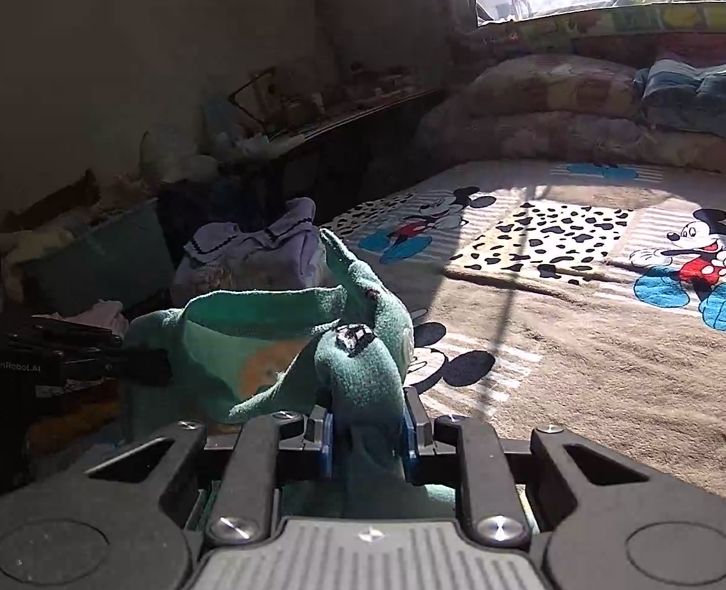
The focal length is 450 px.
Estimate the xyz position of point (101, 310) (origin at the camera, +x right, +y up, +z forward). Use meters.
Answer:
(-0.434, -0.026, 0.661)

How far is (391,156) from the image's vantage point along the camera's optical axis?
1792 mm

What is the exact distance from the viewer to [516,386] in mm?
461

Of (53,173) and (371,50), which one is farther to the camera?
(371,50)

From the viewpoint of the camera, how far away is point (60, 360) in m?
0.209

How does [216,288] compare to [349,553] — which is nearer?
[349,553]

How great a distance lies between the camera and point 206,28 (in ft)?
5.502

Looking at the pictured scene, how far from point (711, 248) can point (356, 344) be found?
27.25 inches

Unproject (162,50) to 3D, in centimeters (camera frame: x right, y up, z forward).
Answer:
(-85.6, 103.8, 158.4)

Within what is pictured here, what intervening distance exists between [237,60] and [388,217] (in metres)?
1.305

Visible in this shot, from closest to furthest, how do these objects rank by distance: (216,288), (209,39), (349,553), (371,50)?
(349,553) < (216,288) < (209,39) < (371,50)

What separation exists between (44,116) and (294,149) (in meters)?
1.038

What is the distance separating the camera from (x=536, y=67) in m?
1.203

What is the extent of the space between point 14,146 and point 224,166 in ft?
2.897

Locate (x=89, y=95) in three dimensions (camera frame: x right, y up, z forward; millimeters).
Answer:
(-1095, 792, 1434)

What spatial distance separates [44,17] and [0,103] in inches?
15.74

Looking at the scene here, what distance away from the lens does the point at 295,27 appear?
1.937m

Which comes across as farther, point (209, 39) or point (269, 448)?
point (209, 39)

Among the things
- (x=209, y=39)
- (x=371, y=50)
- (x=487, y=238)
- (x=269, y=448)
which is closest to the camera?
(x=269, y=448)

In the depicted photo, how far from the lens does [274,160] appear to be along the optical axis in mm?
1443

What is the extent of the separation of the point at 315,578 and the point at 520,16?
71.50 inches

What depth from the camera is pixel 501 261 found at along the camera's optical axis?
2.388ft

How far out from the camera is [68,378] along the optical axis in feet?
0.688
